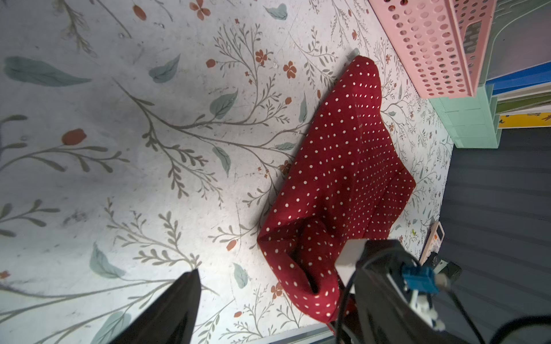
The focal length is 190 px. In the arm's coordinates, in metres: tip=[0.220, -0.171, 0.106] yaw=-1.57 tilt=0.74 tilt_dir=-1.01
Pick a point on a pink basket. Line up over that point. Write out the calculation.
Pink basket: at (427, 27)
Going straight down, the gripper lands at: (210, 225)
Error right in the picture ≈ 0.287 m
Error up in the picture ≈ 0.218 m
Picture right, in the arm's axes = (cos(yaw), sin(yaw)) = (cos(-1.57), sin(-1.57)) = (0.001, -1.000)
Picture up, in the arm's axes = (-sin(yaw), cos(yaw)) = (1.000, 0.001)
Move = error right * picture right + error up * picture up = 0.287 * (0.001, -1.000) + 0.218 * (1.000, 0.001) = (0.218, -0.287) m
Goal = tip + move = (0.220, -0.171) + (0.218, -0.287) = (0.438, -0.458) m
Length of the move = sqrt(0.218^2 + (-0.287)^2) = 0.360 m
Lined up to begin with (within 0.02 m)? 0.360 >= 0.02, so no
